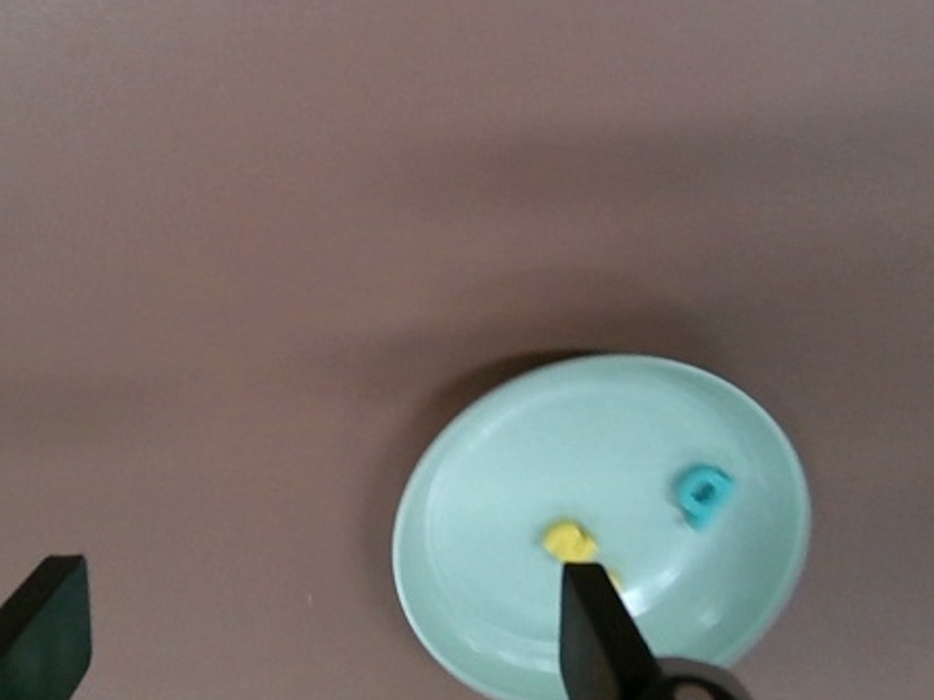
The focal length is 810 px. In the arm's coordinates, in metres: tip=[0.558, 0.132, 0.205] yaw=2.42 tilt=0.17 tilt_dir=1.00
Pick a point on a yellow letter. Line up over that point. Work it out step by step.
Yellow letter: at (567, 540)
Spot straight below the gripper: (344, 289)
Gap right in the image ≈ 0.108 m
Gap up in the image ≈ -0.130 m
Image right, in the arm's axes = (cos(yaw), sin(yaw)) = (cos(2.42), sin(2.42)) = (-0.751, 0.661)
Image up, in the arm's axes = (-sin(yaw), cos(yaw)) = (-0.661, -0.751)
Move = gap right × image right + gap up × image up = 0.108 × (-0.751, 0.661) + (-0.130) × (-0.661, -0.751) = (0.005, 0.169) m
New position = tip + move = (0.558, 0.132) + (0.005, 0.169) = (0.563, 0.301) m
Length of the move = √(0.005² + 0.169²) = 0.169 m
Lined up before moving (within 0.02 m)? 0.169 ≥ 0.02, so no
